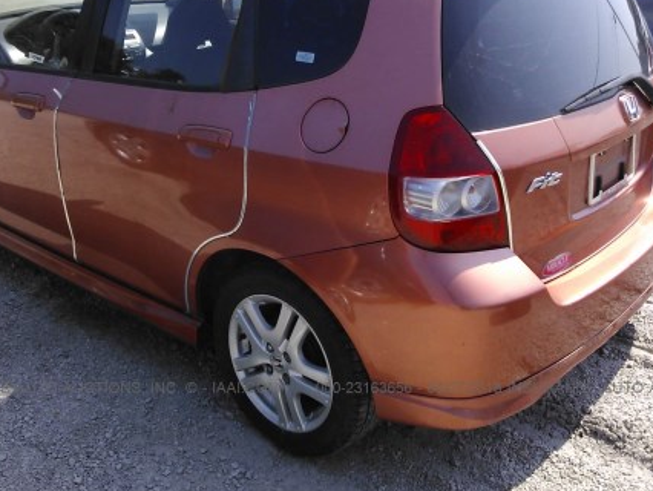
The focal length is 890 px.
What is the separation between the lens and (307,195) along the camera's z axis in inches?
110

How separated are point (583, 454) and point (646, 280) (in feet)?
2.20

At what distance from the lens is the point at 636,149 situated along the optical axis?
10.8 ft

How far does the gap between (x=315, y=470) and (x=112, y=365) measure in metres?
1.10

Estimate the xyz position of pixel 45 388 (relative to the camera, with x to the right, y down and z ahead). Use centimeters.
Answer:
(-114, 58, 361)

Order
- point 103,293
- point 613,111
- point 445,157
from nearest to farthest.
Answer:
point 445,157 → point 613,111 → point 103,293

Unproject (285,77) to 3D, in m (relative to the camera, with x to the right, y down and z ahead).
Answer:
(-0.13, -0.55, 2.88)

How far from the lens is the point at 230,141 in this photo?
2.98 meters

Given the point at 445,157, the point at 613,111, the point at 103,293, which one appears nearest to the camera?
the point at 445,157

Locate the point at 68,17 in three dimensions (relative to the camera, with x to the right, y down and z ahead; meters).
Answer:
(-1.10, -0.97, 3.74)

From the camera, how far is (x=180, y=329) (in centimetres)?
342

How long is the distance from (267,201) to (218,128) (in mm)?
339

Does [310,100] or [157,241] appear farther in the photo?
[157,241]

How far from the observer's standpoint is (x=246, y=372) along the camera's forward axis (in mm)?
3253

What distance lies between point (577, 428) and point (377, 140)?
56.0 inches

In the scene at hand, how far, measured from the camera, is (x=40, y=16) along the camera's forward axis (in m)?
4.20

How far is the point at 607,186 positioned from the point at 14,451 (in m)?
2.31

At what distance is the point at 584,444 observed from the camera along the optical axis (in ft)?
10.7

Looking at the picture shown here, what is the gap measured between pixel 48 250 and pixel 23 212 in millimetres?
228

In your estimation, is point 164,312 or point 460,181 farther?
point 164,312

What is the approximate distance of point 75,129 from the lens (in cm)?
355

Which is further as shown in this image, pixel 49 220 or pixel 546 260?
pixel 49 220

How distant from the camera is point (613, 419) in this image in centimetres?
337
